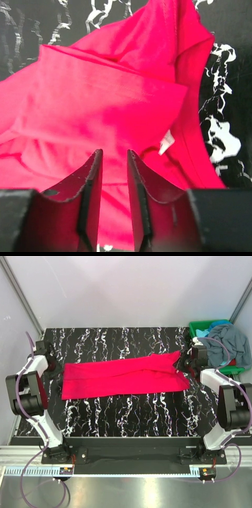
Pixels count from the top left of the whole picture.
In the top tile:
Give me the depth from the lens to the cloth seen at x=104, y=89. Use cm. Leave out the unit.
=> 19.7
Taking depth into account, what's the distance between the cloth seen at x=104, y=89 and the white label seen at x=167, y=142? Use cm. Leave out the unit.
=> 7.8
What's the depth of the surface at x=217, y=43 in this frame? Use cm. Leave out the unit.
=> 18.8
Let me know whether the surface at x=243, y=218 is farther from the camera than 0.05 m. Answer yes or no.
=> No
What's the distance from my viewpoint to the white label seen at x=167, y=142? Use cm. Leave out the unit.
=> 19.5
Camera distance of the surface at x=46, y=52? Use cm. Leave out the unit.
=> 22.2
